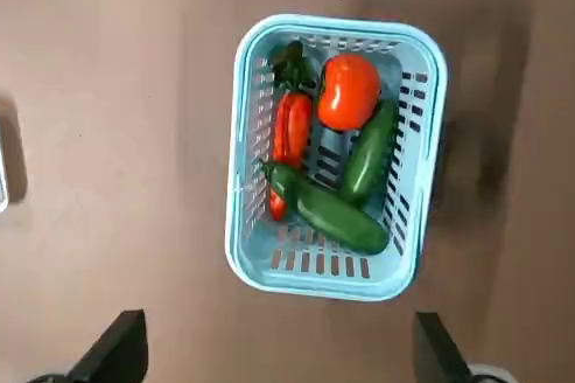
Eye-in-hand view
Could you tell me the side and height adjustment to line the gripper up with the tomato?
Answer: right: 5.1 centimeters, then up: 8.6 centimeters
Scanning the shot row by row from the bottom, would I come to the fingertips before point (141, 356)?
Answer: no
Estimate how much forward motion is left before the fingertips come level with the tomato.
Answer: 35.1 centimeters
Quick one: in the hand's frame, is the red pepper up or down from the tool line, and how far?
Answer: up: 3.7 centimeters
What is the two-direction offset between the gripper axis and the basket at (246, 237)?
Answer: left: 6.0 centimeters, then down: 7.3 centimeters
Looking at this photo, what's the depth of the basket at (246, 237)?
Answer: 49.6 centimeters
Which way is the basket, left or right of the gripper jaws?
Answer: left
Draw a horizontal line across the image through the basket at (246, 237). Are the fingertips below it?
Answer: yes
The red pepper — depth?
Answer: 54.7 centimeters
